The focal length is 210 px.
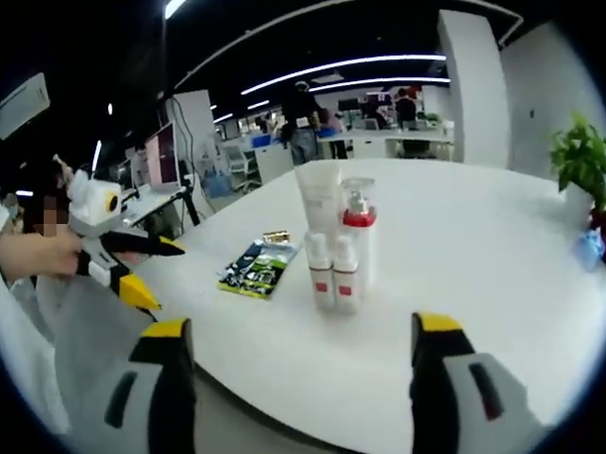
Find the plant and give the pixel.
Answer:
[581,153]

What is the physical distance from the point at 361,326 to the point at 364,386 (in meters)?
0.085

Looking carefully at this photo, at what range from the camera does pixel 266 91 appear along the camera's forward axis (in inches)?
171.93

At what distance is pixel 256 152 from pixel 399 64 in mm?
4289

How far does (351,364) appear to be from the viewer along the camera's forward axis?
19.6 cm

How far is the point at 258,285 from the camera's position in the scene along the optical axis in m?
0.346

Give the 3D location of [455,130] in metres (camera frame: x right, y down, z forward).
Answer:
(2.027, -1.278, 1.982)

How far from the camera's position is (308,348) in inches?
8.94

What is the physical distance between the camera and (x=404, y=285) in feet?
0.933

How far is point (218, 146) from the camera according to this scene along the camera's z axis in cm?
350.4

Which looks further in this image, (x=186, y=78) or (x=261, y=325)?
(x=186, y=78)

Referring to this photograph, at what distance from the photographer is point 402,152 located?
9.040 feet

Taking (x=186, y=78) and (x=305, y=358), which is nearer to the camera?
(x=305, y=358)

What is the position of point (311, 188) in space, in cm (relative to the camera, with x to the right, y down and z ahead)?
(1.1, -4.6, 25.1)

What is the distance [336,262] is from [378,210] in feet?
1.135

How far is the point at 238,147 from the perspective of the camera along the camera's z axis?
3201 mm

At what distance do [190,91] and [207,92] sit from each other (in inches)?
17.13

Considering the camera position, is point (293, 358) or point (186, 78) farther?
point (186, 78)
